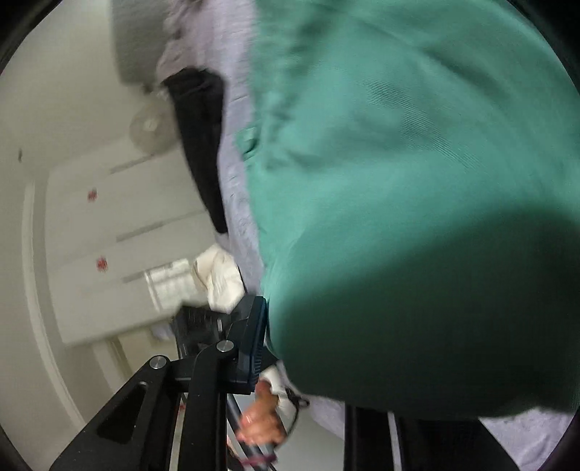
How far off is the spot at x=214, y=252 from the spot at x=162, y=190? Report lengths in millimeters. ~1397 mm
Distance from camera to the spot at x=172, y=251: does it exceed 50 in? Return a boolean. true
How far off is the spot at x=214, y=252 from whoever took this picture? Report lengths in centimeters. ~75.4 cm
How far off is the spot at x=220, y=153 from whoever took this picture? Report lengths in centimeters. ~39.7 cm
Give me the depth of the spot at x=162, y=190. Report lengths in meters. ~1.740 m
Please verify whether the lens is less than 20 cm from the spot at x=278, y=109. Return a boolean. true
